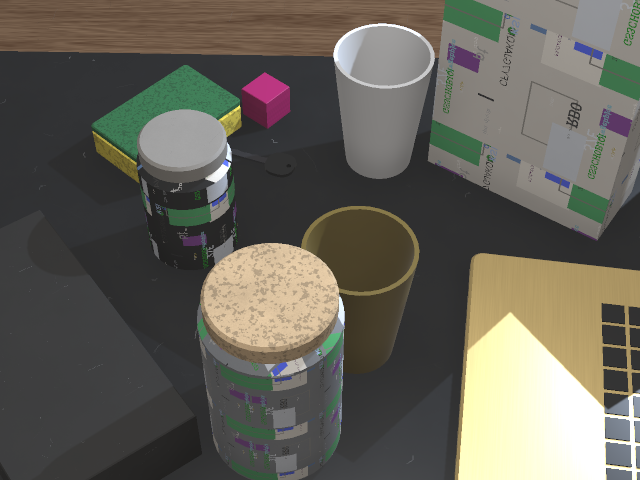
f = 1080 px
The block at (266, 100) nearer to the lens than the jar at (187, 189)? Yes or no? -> No.
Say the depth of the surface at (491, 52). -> 0.769 metres.
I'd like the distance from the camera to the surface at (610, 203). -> 0.804 metres.
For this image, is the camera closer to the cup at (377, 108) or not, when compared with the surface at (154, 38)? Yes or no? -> Yes.
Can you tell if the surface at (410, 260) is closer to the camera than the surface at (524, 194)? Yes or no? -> Yes.
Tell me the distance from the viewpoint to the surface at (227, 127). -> 0.893 metres.
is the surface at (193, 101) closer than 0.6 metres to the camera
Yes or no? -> No.
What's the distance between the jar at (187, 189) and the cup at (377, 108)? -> 0.161 metres.
